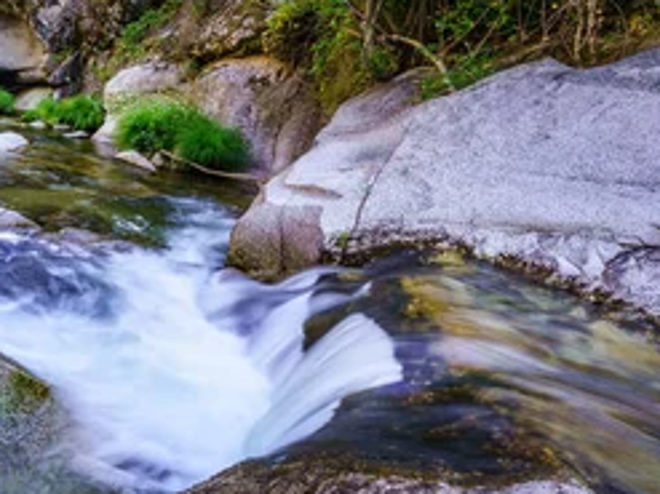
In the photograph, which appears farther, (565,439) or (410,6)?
(410,6)

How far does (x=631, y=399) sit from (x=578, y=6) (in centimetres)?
475

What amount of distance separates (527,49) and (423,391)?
546 centimetres

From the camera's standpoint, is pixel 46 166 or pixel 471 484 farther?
pixel 46 166

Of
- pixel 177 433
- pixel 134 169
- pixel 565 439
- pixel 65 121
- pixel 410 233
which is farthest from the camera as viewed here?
pixel 65 121

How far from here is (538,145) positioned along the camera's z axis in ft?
16.2

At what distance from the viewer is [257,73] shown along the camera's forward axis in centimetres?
1019

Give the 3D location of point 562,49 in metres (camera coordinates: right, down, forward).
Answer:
(2.12, -2.00, 6.56)

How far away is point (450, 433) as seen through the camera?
2.04m

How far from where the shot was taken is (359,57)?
8.56m

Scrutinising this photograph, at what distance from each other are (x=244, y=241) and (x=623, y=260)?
254 cm

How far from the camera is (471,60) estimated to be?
23.5ft

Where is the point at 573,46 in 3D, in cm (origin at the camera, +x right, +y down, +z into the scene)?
(217, -199, 644)

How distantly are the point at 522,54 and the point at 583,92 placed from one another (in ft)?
5.50

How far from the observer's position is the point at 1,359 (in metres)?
2.46

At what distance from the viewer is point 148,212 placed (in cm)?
668

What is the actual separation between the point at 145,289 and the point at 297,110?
5780 mm

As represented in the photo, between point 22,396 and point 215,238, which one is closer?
point 22,396

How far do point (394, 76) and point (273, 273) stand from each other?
13.6 ft

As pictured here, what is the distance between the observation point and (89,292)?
13.4ft

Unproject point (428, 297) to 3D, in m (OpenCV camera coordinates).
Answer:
(0.44, 0.24, 3.48)

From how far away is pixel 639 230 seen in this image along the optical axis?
416 centimetres

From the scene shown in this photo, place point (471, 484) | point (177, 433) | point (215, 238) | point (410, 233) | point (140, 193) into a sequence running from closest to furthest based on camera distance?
point (471, 484) → point (177, 433) → point (410, 233) → point (215, 238) → point (140, 193)
